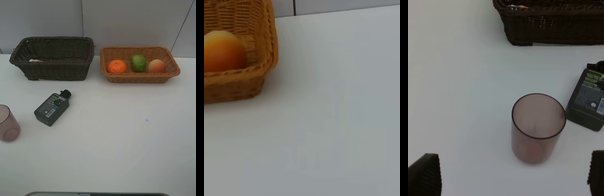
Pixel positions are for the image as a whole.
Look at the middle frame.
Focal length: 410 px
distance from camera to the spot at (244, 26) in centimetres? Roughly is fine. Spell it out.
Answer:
Sixty-six centimetres.
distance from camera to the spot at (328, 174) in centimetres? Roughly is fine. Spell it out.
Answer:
Forty-six centimetres.
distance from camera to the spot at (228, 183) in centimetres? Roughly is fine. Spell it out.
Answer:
Forty-five centimetres.
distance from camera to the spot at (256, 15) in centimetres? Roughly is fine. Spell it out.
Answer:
Sixty-four centimetres.
